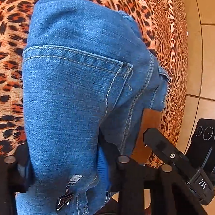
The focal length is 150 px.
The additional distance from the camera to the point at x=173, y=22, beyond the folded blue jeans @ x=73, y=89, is 9.9 inches.
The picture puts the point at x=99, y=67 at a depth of 3.8 inches.
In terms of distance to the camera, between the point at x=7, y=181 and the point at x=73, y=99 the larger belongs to the point at x=73, y=99.
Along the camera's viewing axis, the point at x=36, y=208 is 3.3 inches out.
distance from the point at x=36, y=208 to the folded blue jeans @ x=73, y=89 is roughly 3.6 inches
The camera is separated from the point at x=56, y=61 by 3.1 inches.
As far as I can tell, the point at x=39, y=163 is 3.2 inches from the camera.
